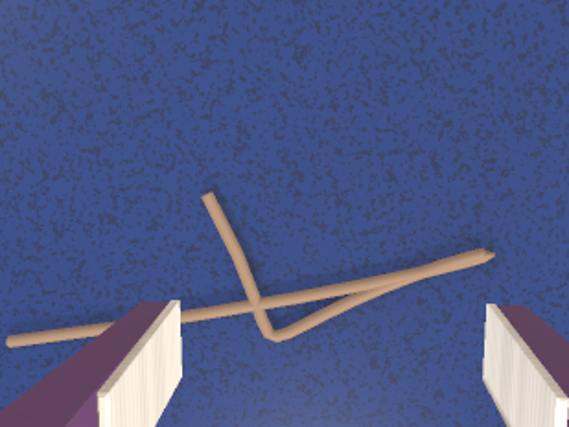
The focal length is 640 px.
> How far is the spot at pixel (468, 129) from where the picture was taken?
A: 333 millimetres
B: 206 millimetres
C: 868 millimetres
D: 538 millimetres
B
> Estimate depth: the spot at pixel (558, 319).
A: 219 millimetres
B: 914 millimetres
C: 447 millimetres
A
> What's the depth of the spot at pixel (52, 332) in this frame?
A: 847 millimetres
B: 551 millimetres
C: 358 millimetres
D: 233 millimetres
D
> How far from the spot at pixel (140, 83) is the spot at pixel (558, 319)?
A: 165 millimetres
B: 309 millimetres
A
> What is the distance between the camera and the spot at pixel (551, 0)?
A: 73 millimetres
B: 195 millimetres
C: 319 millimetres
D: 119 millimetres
B
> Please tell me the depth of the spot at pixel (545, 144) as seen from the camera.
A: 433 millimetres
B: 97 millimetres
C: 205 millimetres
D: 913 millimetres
C
